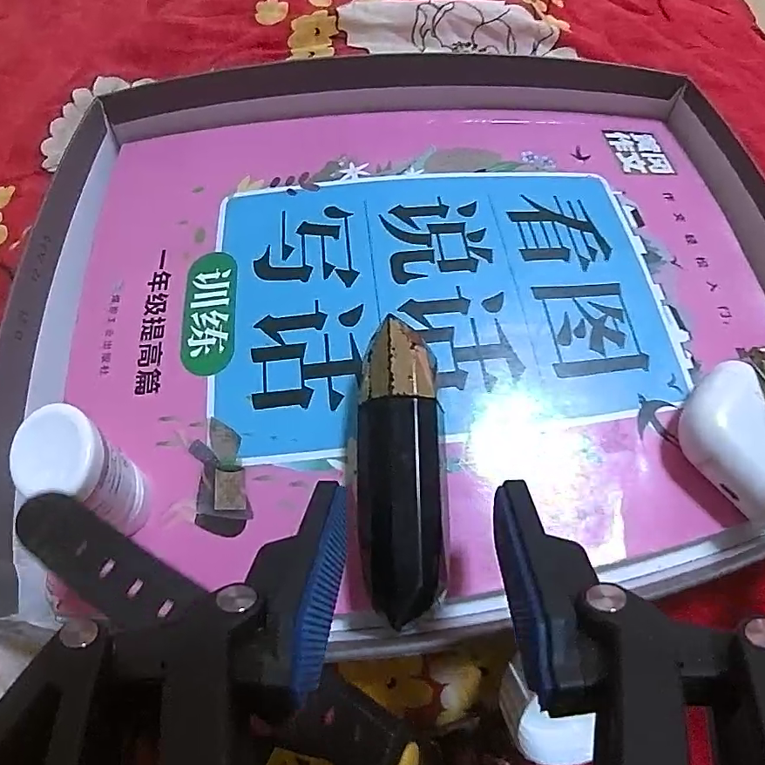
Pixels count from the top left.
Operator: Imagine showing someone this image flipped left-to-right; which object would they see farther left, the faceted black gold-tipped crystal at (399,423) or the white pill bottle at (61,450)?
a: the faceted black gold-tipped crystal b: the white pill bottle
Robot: a
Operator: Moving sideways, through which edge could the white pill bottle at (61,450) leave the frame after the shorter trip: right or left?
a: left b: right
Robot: a
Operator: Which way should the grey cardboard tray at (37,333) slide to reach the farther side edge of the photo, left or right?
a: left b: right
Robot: b
